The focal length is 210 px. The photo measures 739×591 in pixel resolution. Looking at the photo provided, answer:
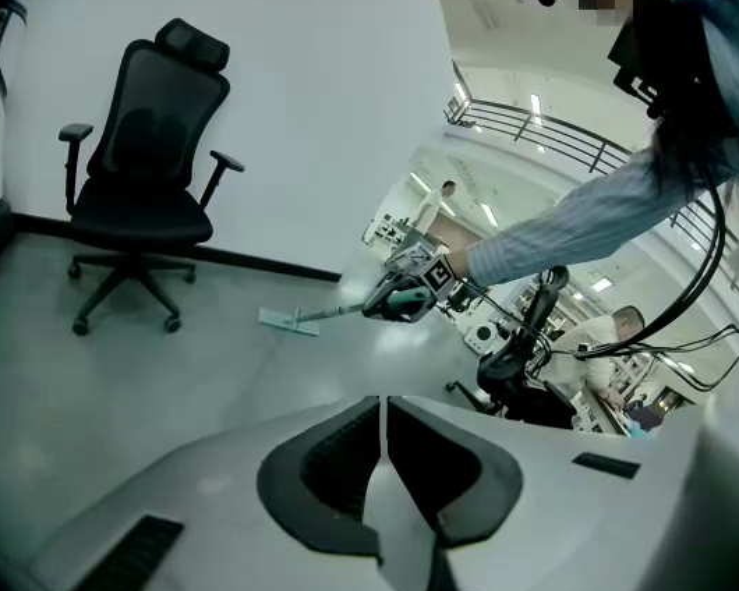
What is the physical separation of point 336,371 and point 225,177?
4.080ft

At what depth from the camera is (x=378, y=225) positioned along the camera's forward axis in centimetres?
496.6

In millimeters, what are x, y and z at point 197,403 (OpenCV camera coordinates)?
(-592, 368, 562)

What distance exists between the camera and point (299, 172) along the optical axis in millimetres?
1168

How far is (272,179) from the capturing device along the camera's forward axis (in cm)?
110.9

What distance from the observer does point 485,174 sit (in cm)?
316.2

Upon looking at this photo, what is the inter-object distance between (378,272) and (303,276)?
169.5 cm

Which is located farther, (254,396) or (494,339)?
(494,339)

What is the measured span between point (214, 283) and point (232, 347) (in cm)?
47.6

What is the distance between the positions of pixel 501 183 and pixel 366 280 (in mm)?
2953

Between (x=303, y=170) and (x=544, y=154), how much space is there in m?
3.148

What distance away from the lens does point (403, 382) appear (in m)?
1.312

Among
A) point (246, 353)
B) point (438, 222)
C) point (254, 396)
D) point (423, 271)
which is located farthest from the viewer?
point (438, 222)

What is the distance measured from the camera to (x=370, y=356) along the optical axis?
137.6 centimetres

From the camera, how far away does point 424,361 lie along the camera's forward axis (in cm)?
170.2

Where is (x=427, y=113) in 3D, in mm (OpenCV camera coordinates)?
(434, -1414, 1290)

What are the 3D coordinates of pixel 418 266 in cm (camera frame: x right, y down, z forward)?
(9.1, -5.3, 37.6)

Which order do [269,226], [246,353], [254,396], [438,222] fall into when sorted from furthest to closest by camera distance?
[438,222]
[269,226]
[246,353]
[254,396]

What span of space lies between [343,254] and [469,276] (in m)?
1.556

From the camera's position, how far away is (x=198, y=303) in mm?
898

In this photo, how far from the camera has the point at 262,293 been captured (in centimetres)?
127.2

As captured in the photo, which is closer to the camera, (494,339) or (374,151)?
(374,151)

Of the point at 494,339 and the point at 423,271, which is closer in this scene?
the point at 423,271
